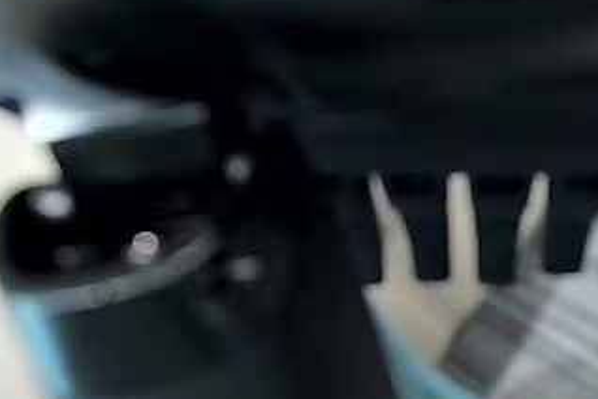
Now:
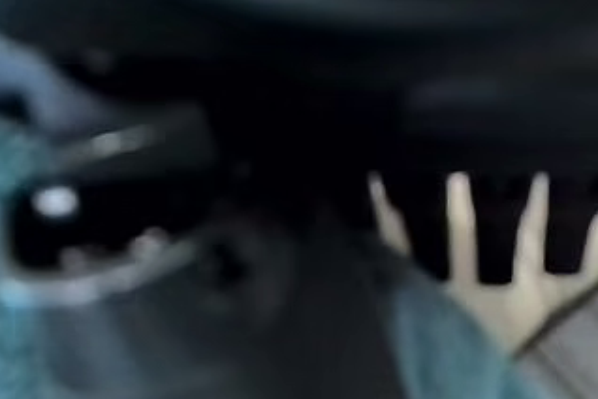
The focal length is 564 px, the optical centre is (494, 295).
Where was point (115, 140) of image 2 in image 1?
moved
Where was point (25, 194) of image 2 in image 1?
on the gripper
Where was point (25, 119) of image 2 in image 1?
on the gripper
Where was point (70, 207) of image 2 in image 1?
on the gripper
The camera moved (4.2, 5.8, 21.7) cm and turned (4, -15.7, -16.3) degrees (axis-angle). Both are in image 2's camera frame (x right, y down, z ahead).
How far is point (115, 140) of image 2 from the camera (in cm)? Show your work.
Same point in image 1: it moved, so can't triangulate
Estimated depth ≈ 5.3 cm
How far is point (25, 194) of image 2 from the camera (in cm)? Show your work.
Same point in image 1: it moves with the camera, so can't triangulate
Estimated depth ≈ 5.6 cm
